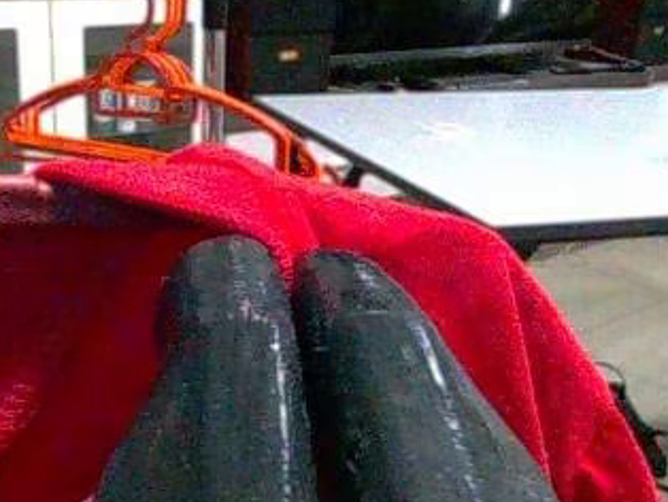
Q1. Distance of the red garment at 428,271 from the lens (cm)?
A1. 12.4 cm

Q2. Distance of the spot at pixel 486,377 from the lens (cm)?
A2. 12.0 cm

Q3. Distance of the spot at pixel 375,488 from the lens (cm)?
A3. 6.4 cm

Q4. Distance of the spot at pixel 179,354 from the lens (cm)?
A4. 7.1 cm

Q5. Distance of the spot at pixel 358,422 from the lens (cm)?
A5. 6.9 cm

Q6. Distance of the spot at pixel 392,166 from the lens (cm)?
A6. 92.5 cm

